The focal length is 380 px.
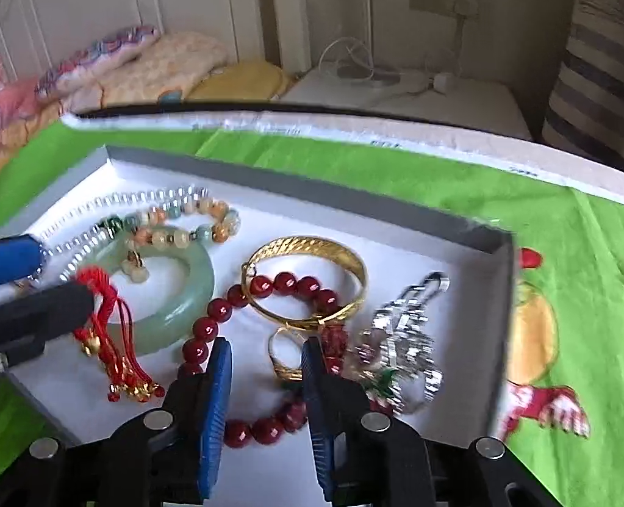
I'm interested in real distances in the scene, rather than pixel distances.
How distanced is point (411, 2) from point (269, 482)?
97.2 centimetres

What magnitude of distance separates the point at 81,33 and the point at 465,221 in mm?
1415

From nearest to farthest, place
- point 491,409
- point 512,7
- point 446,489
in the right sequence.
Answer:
1. point 446,489
2. point 491,409
3. point 512,7

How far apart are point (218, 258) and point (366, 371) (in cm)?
10.7

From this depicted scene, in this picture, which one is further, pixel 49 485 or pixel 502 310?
pixel 502 310

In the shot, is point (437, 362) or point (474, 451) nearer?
point (474, 451)

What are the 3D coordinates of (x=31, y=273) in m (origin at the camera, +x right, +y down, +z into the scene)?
(-0.114, 0.008, 0.123)

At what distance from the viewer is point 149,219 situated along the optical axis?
8.60 inches

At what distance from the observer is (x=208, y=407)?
8.1 centimetres

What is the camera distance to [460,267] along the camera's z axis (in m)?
0.18

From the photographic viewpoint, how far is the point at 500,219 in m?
0.23

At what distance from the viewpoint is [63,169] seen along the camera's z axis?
0.30 m

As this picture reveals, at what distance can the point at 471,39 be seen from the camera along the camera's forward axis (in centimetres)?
76.2

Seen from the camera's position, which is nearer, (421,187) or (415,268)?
(415,268)

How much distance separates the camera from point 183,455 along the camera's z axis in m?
0.07

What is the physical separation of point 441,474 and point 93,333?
0.467 feet

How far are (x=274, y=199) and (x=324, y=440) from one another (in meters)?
0.16

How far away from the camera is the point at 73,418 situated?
0.440 feet

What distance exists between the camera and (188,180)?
9.49 inches

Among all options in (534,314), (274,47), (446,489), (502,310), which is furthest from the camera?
(274,47)

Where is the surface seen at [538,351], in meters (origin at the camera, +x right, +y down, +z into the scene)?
(0.113, 0.047, 0.157)

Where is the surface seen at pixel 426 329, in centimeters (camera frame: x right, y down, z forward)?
(5.4, 3.5, 16.7)

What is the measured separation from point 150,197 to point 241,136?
105 millimetres
